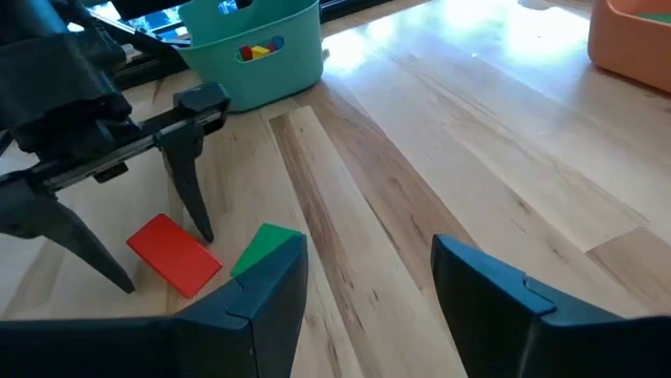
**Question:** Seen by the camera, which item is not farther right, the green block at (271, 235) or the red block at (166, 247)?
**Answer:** the red block

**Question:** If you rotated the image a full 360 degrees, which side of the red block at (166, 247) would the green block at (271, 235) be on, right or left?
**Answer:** right

